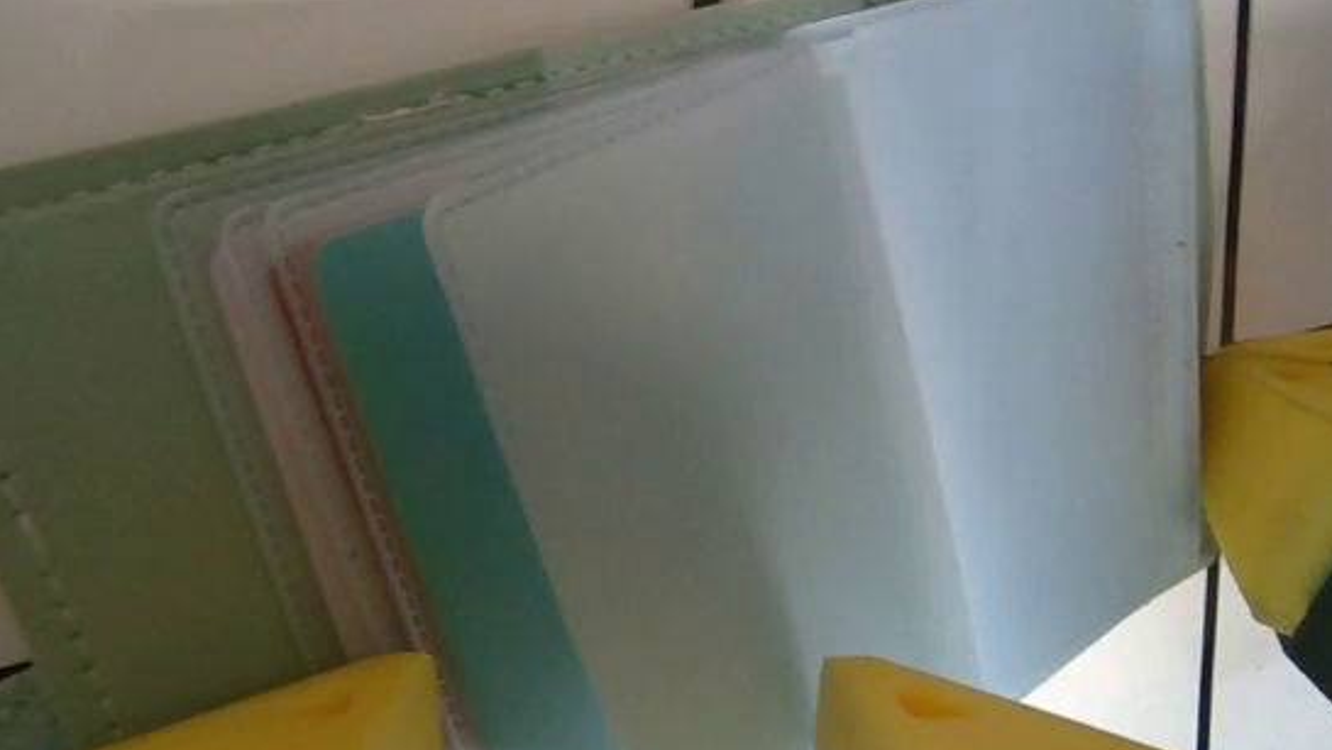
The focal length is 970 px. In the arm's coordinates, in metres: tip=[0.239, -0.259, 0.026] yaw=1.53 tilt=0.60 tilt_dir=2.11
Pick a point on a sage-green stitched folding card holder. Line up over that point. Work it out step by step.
Sage-green stitched folding card holder: at (59, 416)
Where the gripper would land: (582, 658)
Offset right in the picture ≈ -0.046 m
Offset up in the picture ≈ 0.030 m
Picture right, in the arm's axes = (cos(yaw), sin(yaw)) = (cos(1.53), sin(1.53)) = (0.041, 0.999)
Picture up, in the arm's axes = (-sin(yaw), cos(yaw)) = (-0.999, 0.041)
Move = offset right × picture right + offset up × picture up = -0.046 × (0.041, 0.999) + 0.030 × (-0.999, 0.041) = (-0.032, -0.045) m
New position = tip + move = (0.239, -0.259) + (-0.032, -0.045) = (0.207, -0.304) m
Distance to move = √((-0.032)² + (-0.045)²) = 0.055 m
Lined up already (within 0.02 m)? 0.055 ≥ 0.02, so no
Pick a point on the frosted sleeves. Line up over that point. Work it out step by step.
Frosted sleeves: at (817, 492)
Where the gripper would land: (582, 658)
Offset right in the picture ≈ 0.030 m
Offset up in the picture ≈ 0.014 m
Picture right, in the arm's axes = (cos(yaw), sin(yaw)) = (cos(1.53), sin(1.53)) = (0.041, 0.999)
Picture up, in the arm's axes = (-sin(yaw), cos(yaw)) = (-0.999, 0.041)
Move = offset right × picture right + offset up × picture up = 0.030 × (0.041, 0.999) + 0.014 × (-0.999, 0.041) = (-0.013, 0.031) m
New position = tip + move = (0.239, -0.259) + (-0.013, 0.031) = (0.226, -0.228) m
Distance to move = √((-0.013)² + 0.031²) = 0.034 m
Lined up already (within 0.02 m)? 0.034 ≥ 0.02, so no
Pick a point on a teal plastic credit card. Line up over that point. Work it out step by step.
Teal plastic credit card: at (450, 538)
Where the gripper would land: (582, 658)
Offset right in the picture ≈ -0.014 m
Offset up in the picture ≈ 0.015 m
Picture right, in the arm's axes = (cos(yaw), sin(yaw)) = (cos(1.53), sin(1.53)) = (0.041, 0.999)
Picture up, in the arm's axes = (-sin(yaw), cos(yaw)) = (-0.999, 0.041)
Move = offset right × picture right + offset up × picture up = -0.014 × (0.041, 0.999) + 0.015 × (-0.999, 0.041) = (-0.016, -0.013) m
New position = tip + move = (0.239, -0.259) + (-0.016, -0.013) = (0.223, -0.272) m
Distance to move = √((-0.016)² + (-0.013)²) = 0.021 m
Lined up already (within 0.02 m)? 0.021 ≥ 0.02, so no
